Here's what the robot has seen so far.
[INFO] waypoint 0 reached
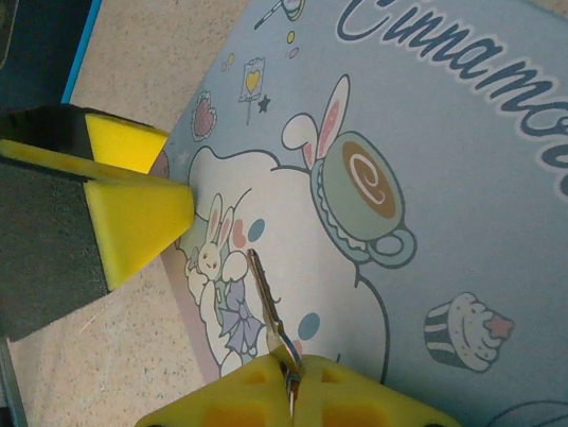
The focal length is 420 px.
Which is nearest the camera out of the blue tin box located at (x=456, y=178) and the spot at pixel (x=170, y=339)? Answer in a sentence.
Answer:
Of the blue tin box located at (x=456, y=178) and the spot at pixel (x=170, y=339), the one in front from the camera's view is the blue tin box located at (x=456, y=178).
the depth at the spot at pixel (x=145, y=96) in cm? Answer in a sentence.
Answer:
The z-distance from the camera to the spot at pixel (x=145, y=96) is 38.0 cm.
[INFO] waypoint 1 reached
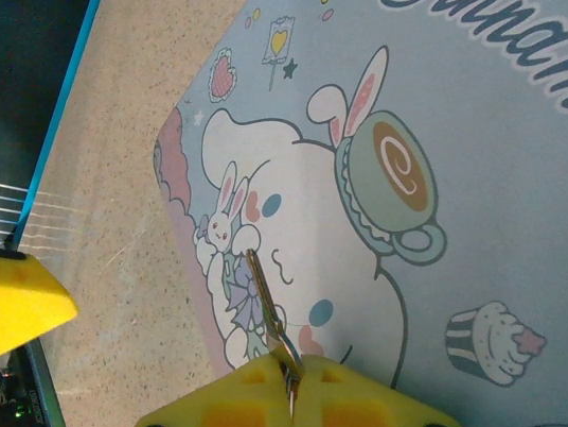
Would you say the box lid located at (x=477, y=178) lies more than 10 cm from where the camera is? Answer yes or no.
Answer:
No.
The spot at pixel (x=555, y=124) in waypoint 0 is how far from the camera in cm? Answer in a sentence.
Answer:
The distance between the camera and the spot at pixel (x=555, y=124) in waypoint 0 comes out to 7.0 cm.
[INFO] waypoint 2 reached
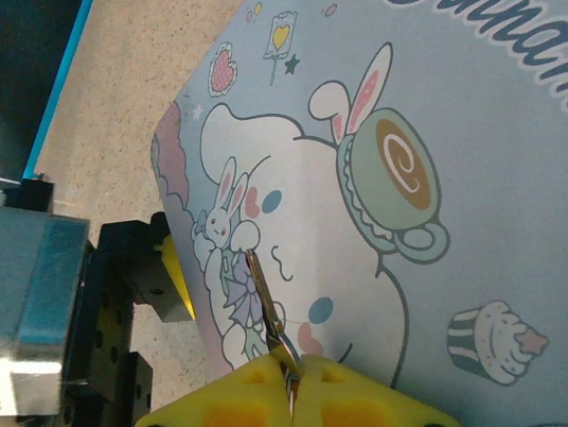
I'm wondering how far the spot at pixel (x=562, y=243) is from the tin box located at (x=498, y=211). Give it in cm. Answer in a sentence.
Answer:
The estimated distance from the spot at pixel (x=562, y=243) to the tin box located at (x=498, y=211) is 1.2 cm.
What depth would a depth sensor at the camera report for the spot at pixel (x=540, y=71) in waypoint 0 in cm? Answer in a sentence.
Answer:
The estimated depth of the spot at pixel (x=540, y=71) in waypoint 0 from the camera is 7.4 cm.
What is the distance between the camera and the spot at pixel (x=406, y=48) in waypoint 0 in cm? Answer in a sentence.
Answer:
The distance between the lens and the spot at pixel (x=406, y=48) in waypoint 0 is 9.7 cm.
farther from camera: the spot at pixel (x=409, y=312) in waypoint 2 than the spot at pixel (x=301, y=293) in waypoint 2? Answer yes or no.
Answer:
No.
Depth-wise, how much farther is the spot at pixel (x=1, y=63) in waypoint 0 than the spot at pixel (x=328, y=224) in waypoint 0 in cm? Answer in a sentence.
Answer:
The distance from the camera to the spot at pixel (x=1, y=63) in waypoint 0 exceeds that to the spot at pixel (x=328, y=224) in waypoint 0 by 7.5 cm.
